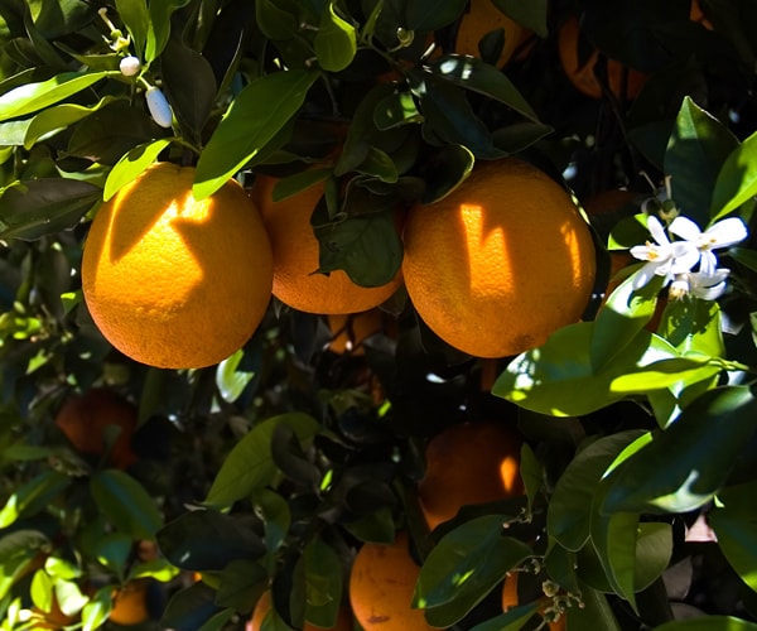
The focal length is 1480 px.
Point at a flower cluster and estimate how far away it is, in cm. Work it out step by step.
Position in the image: (688, 256)
Endpoints: (636, 273), (746, 236)
Size in pixels = sqrt((746 - 636)^2 + (273 - 236)^2) = 116 px
Actual size ≈ 4.3 cm
Depth = focal length * actual size / size in pixels = 1480 * 4.3 / 116 = 54.9 cm
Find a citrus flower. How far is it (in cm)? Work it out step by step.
Position in the image: (709, 237)
Endpoints: (670, 230), (746, 237)
Size in pixels = sqrt((746 - 670)^2 + (237 - 230)^2) = 76 px
Actual size ≈ 2.8 cm
Depth = focal length * actual size / size in pixels = 1480 * 2.8 / 76 = 54.5 cm
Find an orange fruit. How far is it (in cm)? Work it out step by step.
Position in the image: (176, 269)
Endpoints: (155, 165), (196, 367)
Size in pixels = sqrt((196 - 155)^2 + (367 - 165)^2) = 206 px
Actual size ≈ 9.0 cm
Depth = focal length * actual size / size in pixels = 1480 * 9.0 / 206 = 64.7 cm
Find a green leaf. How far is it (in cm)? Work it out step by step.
Position in the image: (697, 159)
Endpoints: (693, 218), (699, 107)
Size in pixels = sqrt((699 - 693)^2 + (218 - 107)^2) = 111 px
Actual size ≈ 4.6 cm
Depth = focal length * actual size / size in pixels = 1480 * 4.6 / 111 = 61.3 cm
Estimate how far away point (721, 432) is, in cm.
53.9
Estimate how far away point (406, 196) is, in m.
0.667
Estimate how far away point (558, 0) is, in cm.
82.8
